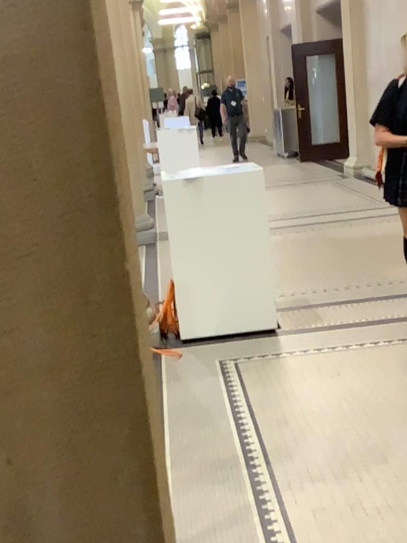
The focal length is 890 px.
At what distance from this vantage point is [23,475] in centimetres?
84

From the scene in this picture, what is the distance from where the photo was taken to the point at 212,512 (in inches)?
124

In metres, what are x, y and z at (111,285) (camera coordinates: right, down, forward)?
(-0.08, 0.01, 0.80)

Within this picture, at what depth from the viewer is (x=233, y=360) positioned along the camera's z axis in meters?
4.92

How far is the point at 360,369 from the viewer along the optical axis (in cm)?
455

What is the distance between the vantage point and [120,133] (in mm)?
802

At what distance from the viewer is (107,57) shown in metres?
0.81

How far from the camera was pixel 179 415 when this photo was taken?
13.6 feet

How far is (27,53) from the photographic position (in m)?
0.77

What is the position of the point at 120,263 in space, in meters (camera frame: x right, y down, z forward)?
(-0.07, -0.01, 0.80)

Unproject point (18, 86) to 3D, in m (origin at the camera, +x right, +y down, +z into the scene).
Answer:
(-0.16, -0.16, 0.77)

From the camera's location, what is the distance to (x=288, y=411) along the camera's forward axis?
409 centimetres
